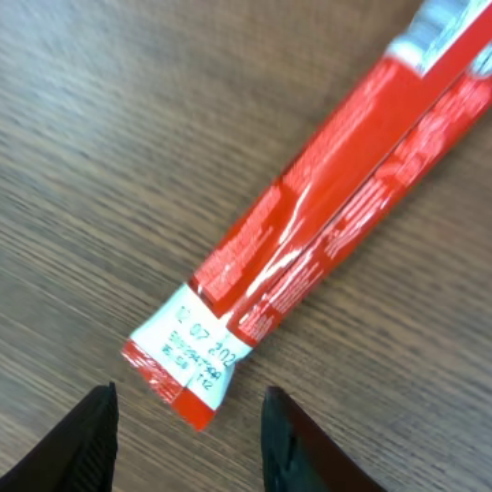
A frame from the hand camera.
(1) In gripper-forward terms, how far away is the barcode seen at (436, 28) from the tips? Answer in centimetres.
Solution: The barcode seen at (436, 28) is 5.3 centimetres ahead.
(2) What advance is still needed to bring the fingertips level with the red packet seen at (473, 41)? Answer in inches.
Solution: I'd say 1.9 inches.
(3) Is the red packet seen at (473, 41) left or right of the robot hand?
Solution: From what I can see, right.
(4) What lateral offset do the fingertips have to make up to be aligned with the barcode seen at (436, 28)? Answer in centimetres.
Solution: Roughly 6.3 centimetres right.
